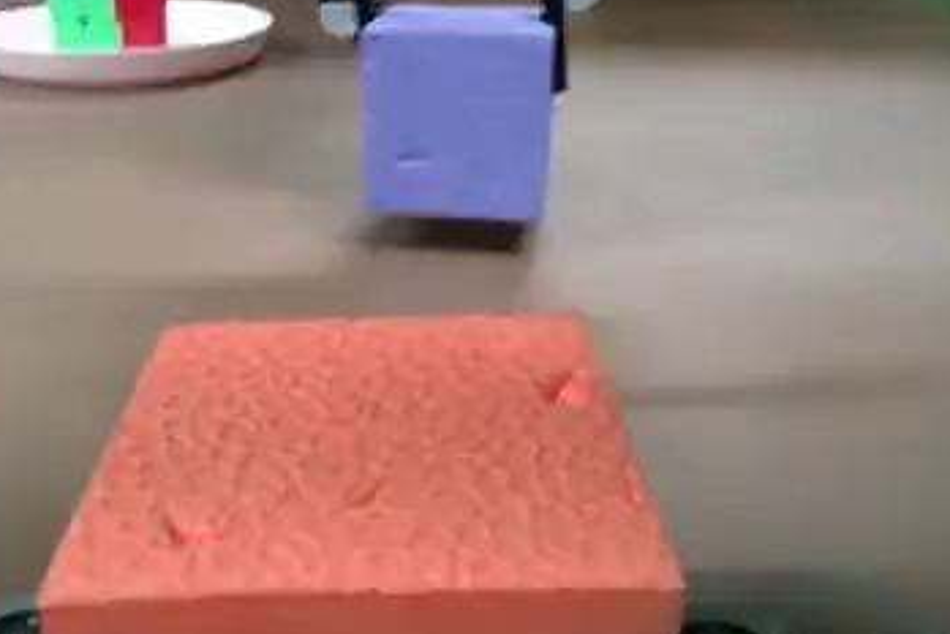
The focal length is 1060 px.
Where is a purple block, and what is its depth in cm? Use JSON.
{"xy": [461, 110], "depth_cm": 34.6}
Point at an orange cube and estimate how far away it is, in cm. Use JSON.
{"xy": [366, 542], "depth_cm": 10.2}
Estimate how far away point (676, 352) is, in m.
0.289
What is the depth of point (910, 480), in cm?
23.1
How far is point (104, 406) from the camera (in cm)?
25.8
